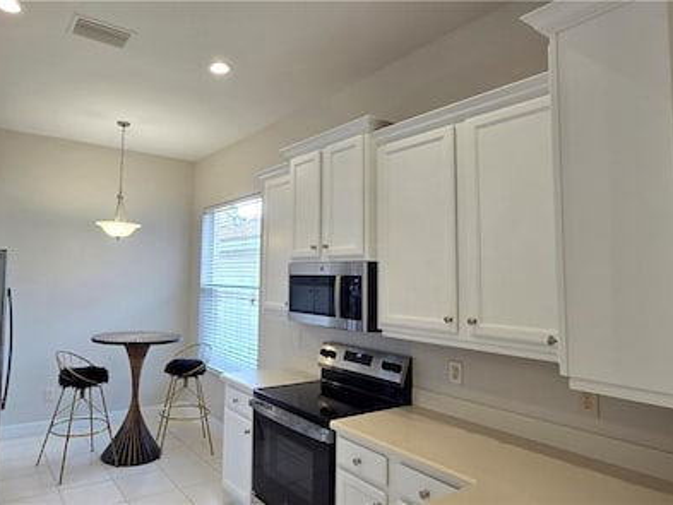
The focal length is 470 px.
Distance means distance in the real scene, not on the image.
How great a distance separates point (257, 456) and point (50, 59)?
2674 millimetres

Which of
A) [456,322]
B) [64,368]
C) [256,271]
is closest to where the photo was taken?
[456,322]

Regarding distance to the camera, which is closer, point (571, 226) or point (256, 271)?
point (571, 226)

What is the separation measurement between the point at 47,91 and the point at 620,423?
3.75 m

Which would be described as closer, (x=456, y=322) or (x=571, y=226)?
(x=571, y=226)

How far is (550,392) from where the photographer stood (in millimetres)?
2079

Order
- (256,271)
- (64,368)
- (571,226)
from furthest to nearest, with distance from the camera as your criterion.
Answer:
(256,271) > (64,368) > (571,226)

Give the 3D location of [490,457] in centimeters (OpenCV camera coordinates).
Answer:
(56, 77, 187)

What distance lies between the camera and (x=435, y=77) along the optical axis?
266cm

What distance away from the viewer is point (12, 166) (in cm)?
390

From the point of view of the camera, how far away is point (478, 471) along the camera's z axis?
5.64 ft

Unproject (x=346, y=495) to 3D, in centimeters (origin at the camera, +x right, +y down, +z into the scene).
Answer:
(3, 106, 207)

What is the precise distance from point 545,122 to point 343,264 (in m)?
1.16

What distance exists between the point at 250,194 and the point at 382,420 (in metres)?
2.52

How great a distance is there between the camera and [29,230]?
398 centimetres

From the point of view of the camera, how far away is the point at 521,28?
228 cm

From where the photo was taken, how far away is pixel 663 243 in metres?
1.42

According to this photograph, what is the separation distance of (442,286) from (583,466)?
2.67 ft

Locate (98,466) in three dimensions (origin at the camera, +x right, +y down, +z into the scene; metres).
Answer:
(-1.84, 1.65, 3.37)

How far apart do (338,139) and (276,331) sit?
5.57 feet

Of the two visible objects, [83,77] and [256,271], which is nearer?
[83,77]

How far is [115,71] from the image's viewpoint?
2.82 metres

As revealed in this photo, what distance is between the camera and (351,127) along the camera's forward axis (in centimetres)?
257
